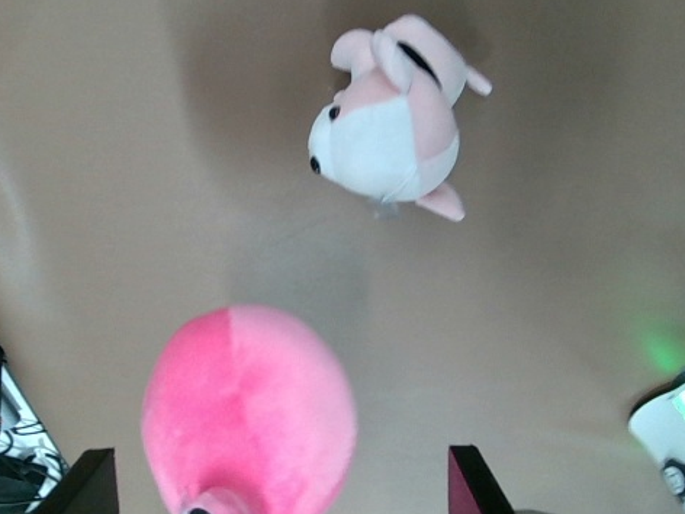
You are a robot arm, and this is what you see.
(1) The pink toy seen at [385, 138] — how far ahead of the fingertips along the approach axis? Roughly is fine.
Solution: 26 centimetres
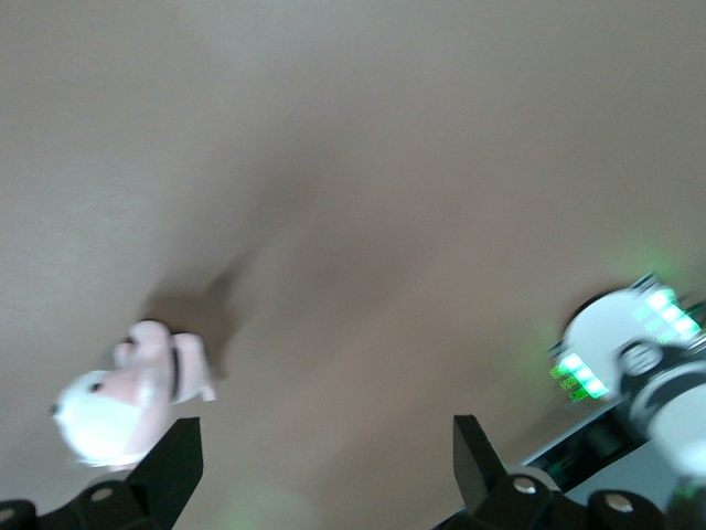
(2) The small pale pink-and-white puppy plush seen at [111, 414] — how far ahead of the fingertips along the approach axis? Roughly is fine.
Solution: 28 centimetres
